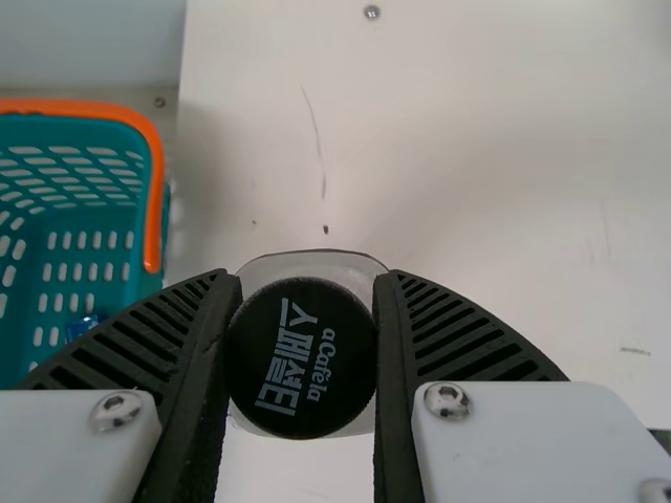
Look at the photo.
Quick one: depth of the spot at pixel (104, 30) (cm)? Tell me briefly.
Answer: The spot at pixel (104, 30) lies at roughly 41.5 cm from the camera.
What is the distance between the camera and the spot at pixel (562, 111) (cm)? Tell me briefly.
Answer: From the lens, the spot at pixel (562, 111) is about 35.2 cm away.
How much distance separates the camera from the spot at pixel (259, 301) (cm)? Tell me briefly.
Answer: Looking through the camera, the spot at pixel (259, 301) is about 10.2 cm away.
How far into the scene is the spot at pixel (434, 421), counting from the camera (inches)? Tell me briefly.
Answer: Along the camera's viewing axis, the spot at pixel (434, 421) is 2.5 in out.
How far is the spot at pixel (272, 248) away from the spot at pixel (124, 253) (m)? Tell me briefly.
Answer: distance from the spot at pixel (272, 248) to the spot at pixel (124, 253) is roughly 0.239 m
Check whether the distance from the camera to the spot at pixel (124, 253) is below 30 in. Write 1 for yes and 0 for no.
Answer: 1
